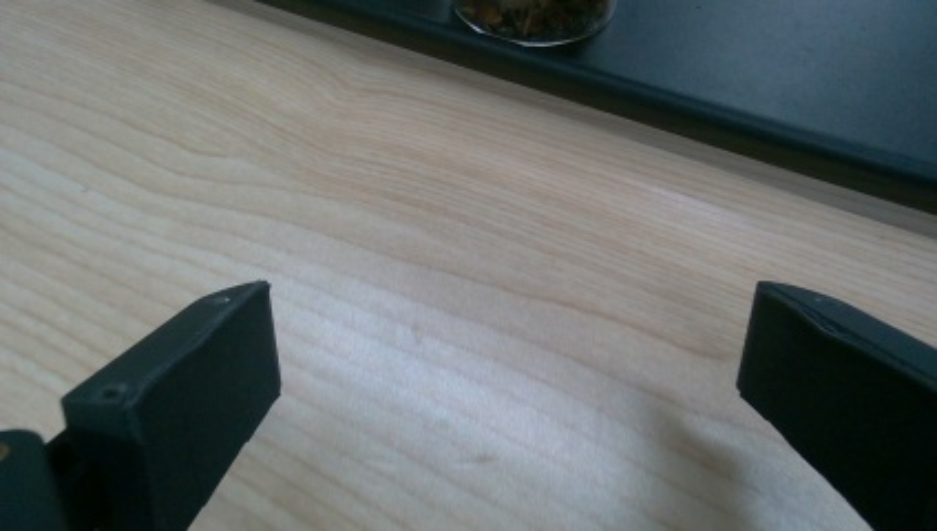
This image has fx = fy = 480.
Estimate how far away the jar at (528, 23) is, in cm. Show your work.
Physical size ≈ 5.1 cm
Edges: (467, 23), (606, 23)
Size in the image = 606 − 467 = 139 px
Depth = focal length × physical size ÷ size in the image = 480 × 5.1 ÷ 139 = 17.6 cm
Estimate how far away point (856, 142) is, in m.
0.13
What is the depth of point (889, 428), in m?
0.07
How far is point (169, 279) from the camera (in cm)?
12.7
